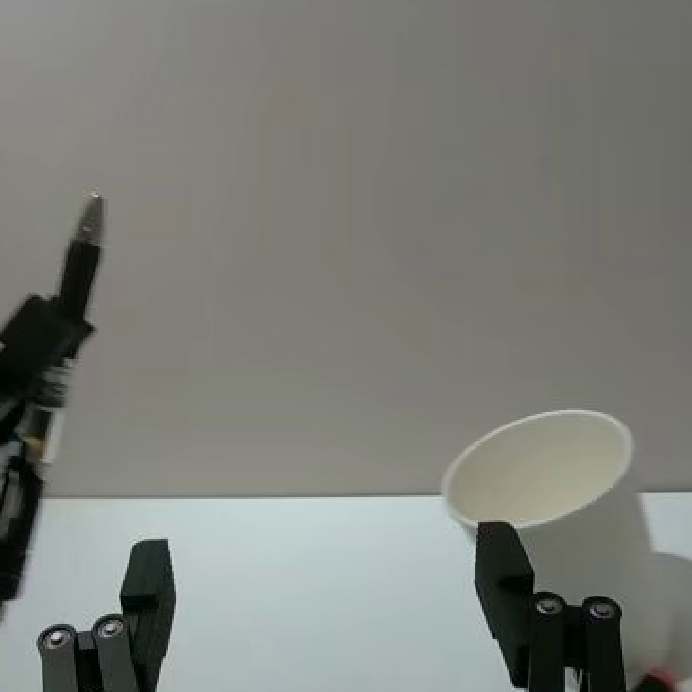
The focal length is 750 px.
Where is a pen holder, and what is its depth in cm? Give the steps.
Location: (556, 488)
Edges: (494, 431), (664, 590)
Size in pixels = √((664 - 494)² + (590 - 431)²) = 233 px
True size ≈ 10.9 cm
Distance = focal length × true size / size in pixels = 750 × 10.9 / 233 = 35.1 cm
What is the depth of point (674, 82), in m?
0.340
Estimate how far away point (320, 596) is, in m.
0.537
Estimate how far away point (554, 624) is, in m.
0.143
